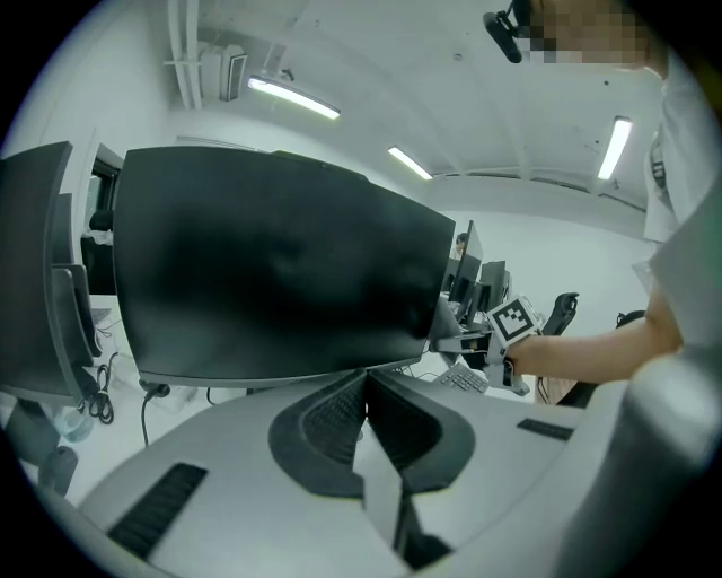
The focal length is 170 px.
* **which farther the surface at (473, 216) vs the monitor at (271, 271):** the surface at (473, 216)
* **which farther the surface at (415, 176) vs the surface at (339, 255):** the surface at (415, 176)
* **which farther the surface at (270, 164) vs the surface at (394, 189):** the surface at (394, 189)
* **which farther the surface at (406, 332) vs the surface at (278, 273):** the surface at (406, 332)
* **measured distance the surface at (394, 189) to the monitor at (271, 271):** 406cm
